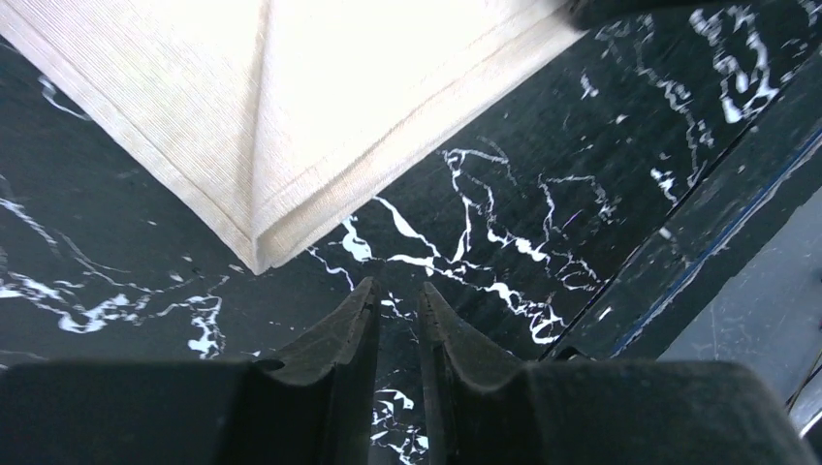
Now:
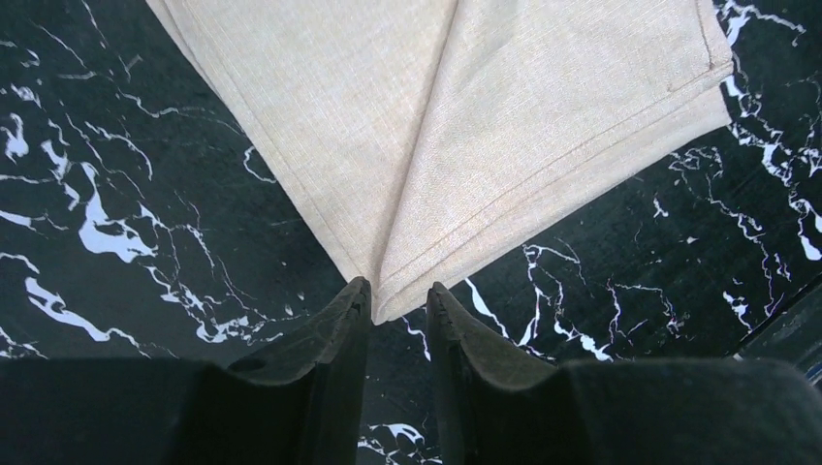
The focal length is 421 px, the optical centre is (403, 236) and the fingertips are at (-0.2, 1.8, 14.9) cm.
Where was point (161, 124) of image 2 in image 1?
out of view
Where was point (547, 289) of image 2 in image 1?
[475, 196]
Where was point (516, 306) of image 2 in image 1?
[444, 222]
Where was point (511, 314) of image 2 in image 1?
[440, 231]
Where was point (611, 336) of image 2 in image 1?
[546, 234]
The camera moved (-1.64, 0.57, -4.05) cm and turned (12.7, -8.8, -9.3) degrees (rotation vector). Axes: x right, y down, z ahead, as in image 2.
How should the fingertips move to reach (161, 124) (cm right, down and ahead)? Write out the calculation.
Same point in image 1: out of view, so can't triangulate
Depth by eye ~ 21.9 cm
Right of the camera ~ -12.8 cm
Down from the camera ~ -5.9 cm
Offset = (right, down, depth) - fingertips = (-12.8, -5.9, 21.9) - (-0.2, 1.8, 14.9) = (-12.6, -7.7, 7.0) cm
Between the fingers? no
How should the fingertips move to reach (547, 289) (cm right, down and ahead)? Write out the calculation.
Same point in image 1: (475, 196)
Lens distortion: small
Without the rotation = (475, 196) rotated by (-12.7, 8.8, 9.3) degrees = (543, 308)
Disparity in y = 308 - 289 = 19 px
Pixels from centre = 308 - 236 = 72 px
Depth = (focal length * move down - pixels from centre * move ahead) / disparity = (421 * 0.57 - 72 * (-4.05)) / 19 = (239.97 - (-291.6)) / 19 = 531.57 / 19 = 28.0 cm
Right of the camera = (x - centre x) * depth / focal length = (547 - 403) * 28.0 / 421 = 9.6 cm
Down from the camera = (y - centre y) * depth / focal length = (289 - 236) * 28.0 / 421 = 3.5 cm
Offset = (right, down, depth) - fingertips = (9.6, 3.5, 28.0) - (-0.2, 1.8, 14.9) = (9.8, 1.7, 13.1) cm
Between the fingers? no
